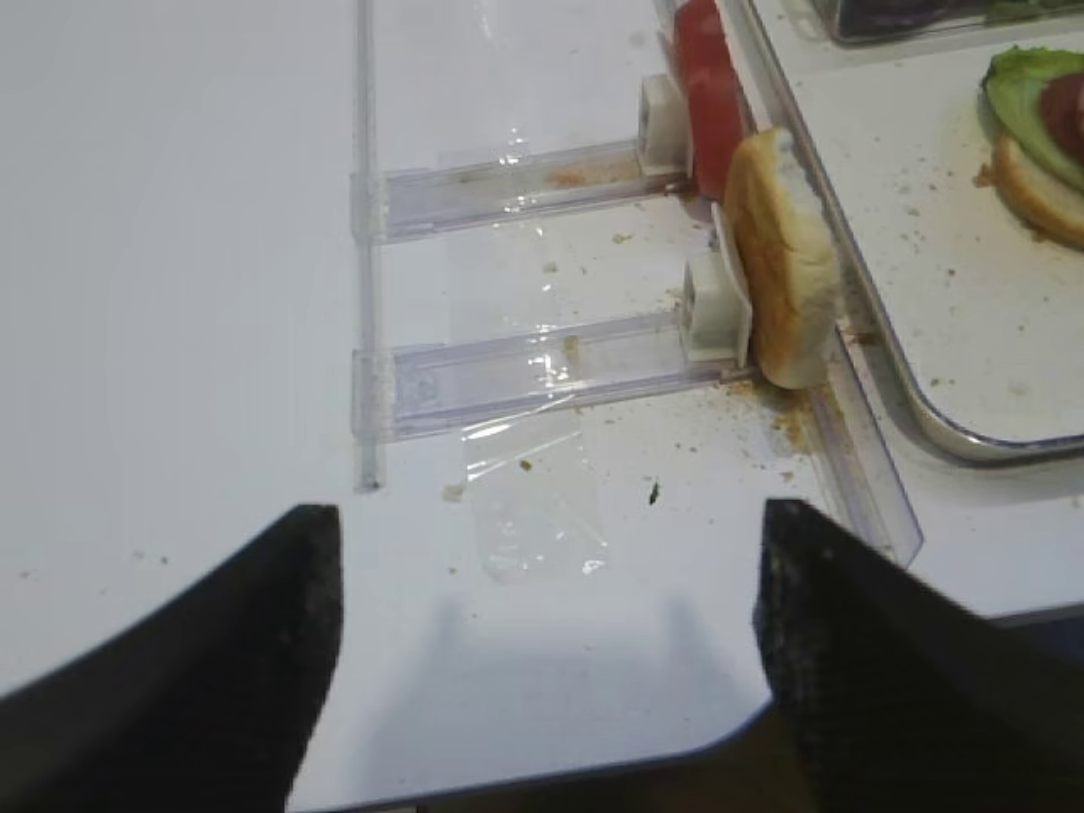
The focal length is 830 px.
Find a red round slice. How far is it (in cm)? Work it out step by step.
Location: (705, 68)
Edge pixels: (688, 102), (738, 94)
Size in pixels = √((738 - 688)² + (102 - 94)²) = 51 px
Real size ≈ 1.9 cm
Depth = focal length · real size / size in pixels = 830 · 1.9 / 51 = 30.9 cm
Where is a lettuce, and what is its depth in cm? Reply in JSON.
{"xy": [1018, 77], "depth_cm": 35.9}
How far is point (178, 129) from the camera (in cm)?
43.0
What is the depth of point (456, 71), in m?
0.436
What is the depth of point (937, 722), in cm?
7.0
